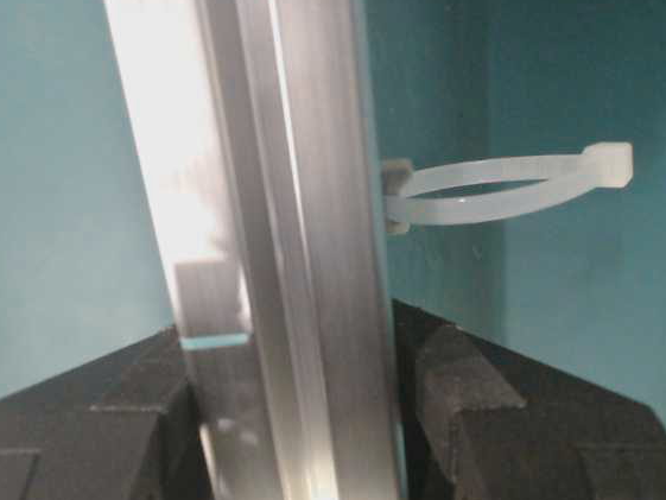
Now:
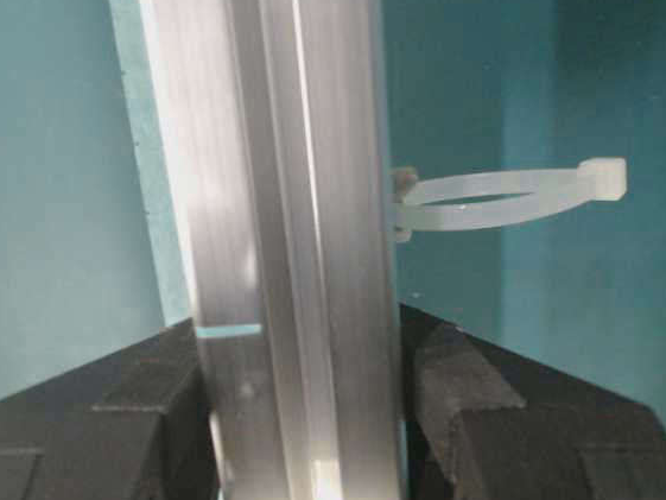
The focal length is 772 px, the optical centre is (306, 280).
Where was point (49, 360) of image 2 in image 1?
[37, 330]
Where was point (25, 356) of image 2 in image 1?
[9, 325]
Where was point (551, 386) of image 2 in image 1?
on the gripper
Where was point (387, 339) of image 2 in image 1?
moved
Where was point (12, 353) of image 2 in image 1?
out of view
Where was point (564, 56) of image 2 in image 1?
out of view
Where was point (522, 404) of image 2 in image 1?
on the gripper
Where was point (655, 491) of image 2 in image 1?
on the gripper
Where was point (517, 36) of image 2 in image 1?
out of view
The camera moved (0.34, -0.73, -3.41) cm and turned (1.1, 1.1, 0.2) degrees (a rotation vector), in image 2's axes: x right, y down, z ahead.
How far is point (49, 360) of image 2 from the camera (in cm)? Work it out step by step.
Match in image 1: (37, 330)
Lens distortion: small
Without the rotation = (37, 330) rotated by (-1.1, -1.1, -0.2) degrees = (20, 346)
Shift in x = 20 - 49 = -29 px
Pixels from centre = 20 - 306 = -286 px
Depth = (focal length * move right - pixels from centre * move ahead) / shift = (772 * 0.34 - (-286) * (-3.41)) / (-29) = (262.48 - 975.26) / (-29) = -712.78 / (-29) = 24.6 cm
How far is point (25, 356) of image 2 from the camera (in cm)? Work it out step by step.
Match in image 1: (9, 325)
Lens distortion: small
Without the rotation = (9, 325) rotated by (-1.1, -1.1, -0.2) degrees = (-8, 341)
Shift in x = -8 - 25 = -33 px
Pixels from centre = -8 - 306 = -314 px
Depth = (focal length * move right - pixels from centre * move ahead) / shift = (772 * 0.34 - (-314) * (-3.41)) / (-33) = (262.48 - 1070.74) / (-33) = -808.26 / (-33) = 24.5 cm
